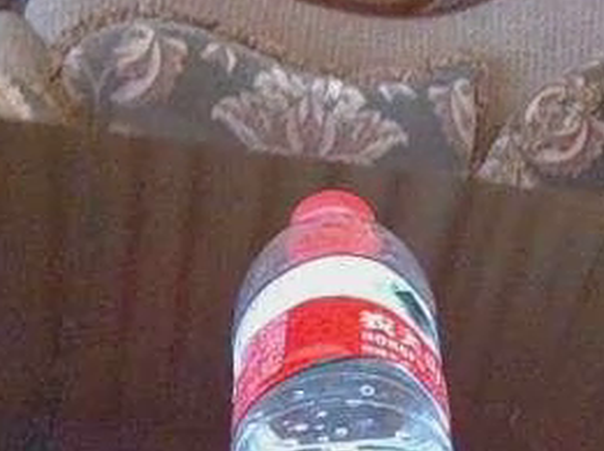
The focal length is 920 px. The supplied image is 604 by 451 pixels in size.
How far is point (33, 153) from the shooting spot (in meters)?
0.48

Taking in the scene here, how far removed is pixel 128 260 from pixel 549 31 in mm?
1411

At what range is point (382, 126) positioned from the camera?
149.3 centimetres

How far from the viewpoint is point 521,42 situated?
5.444 feet

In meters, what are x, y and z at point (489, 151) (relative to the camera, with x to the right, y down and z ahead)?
(0.315, -0.122, 1.562)

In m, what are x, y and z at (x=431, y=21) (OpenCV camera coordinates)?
(0.230, -0.359, 1.671)

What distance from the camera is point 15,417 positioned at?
0.29 metres

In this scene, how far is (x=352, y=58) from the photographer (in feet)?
5.22

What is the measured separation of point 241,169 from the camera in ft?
1.65

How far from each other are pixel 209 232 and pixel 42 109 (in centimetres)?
95.3

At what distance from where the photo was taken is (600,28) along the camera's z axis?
1640 millimetres

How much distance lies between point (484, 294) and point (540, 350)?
0.05 meters

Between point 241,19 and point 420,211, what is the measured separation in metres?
1.14

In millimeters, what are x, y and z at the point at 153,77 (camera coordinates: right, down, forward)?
(-220, -217, 1378)

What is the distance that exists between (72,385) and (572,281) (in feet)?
0.83

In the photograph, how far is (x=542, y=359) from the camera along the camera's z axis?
373 mm

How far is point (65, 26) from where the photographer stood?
1.53 m
